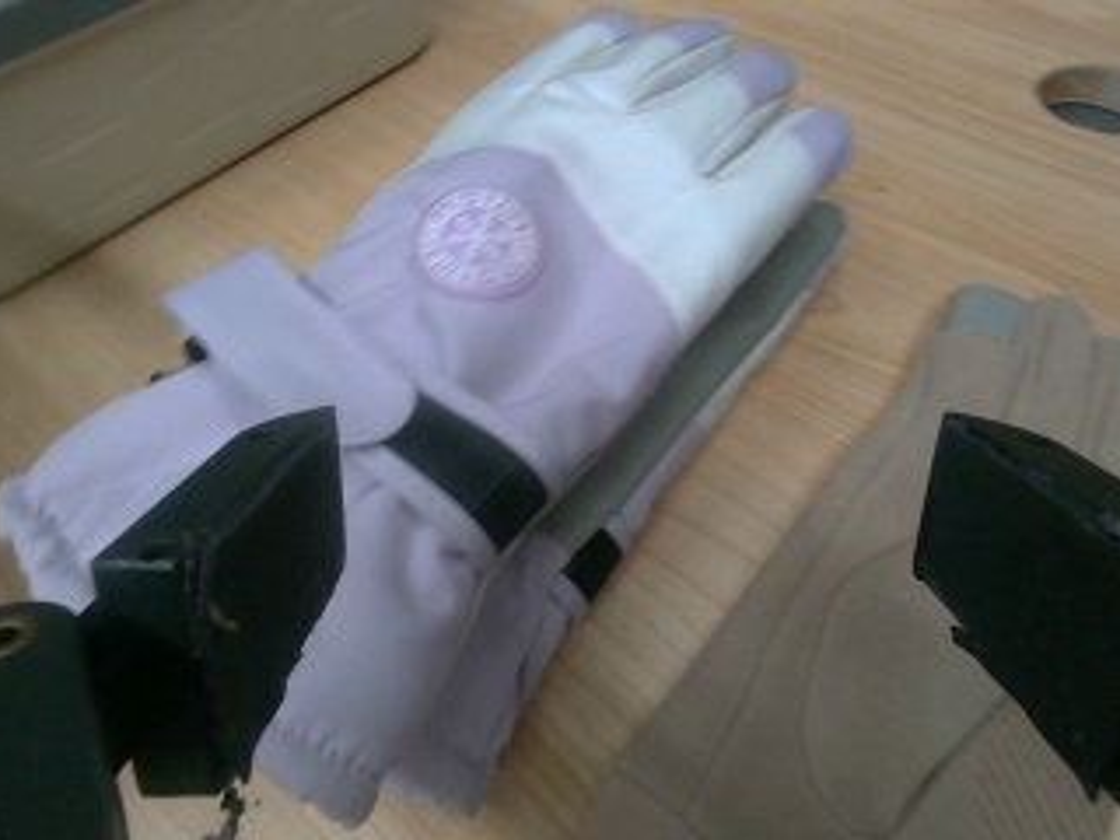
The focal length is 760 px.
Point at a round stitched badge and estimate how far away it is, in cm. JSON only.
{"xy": [477, 236], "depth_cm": 17.2}
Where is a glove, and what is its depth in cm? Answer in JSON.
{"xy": [498, 309], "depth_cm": 16.5}
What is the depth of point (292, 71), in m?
0.314
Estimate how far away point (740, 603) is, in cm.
19.3
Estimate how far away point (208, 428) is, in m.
0.156
